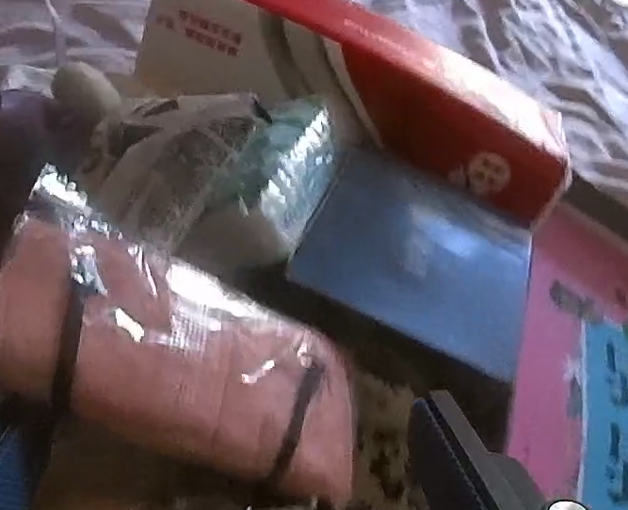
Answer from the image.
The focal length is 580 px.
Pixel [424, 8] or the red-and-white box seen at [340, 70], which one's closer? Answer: red-and-white box seen at [340, 70]
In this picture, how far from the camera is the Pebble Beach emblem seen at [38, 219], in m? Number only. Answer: Pebble Beach emblem not found
